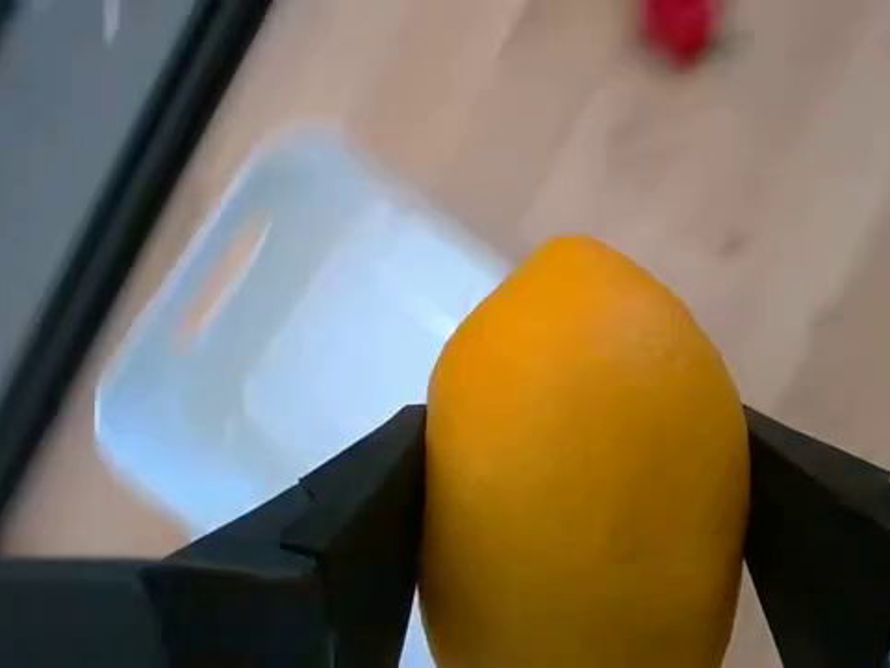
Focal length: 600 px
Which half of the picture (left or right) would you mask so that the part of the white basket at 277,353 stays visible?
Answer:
right
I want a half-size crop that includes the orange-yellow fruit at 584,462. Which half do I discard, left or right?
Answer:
left
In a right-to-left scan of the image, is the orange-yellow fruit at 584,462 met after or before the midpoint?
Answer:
before
